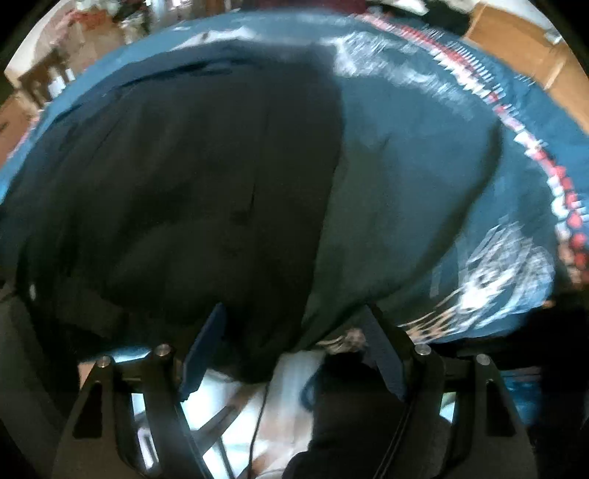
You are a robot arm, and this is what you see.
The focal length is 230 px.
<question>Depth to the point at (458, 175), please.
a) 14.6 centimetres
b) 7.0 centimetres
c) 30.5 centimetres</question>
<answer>a</answer>
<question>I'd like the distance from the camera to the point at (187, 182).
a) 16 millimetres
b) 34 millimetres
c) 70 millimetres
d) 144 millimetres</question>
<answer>d</answer>
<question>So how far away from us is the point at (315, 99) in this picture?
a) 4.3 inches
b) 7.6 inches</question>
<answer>b</answer>
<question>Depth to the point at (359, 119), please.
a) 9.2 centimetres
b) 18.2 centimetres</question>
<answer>b</answer>
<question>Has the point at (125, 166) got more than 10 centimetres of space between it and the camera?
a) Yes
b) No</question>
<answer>a</answer>
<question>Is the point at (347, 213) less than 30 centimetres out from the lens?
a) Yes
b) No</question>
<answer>a</answer>
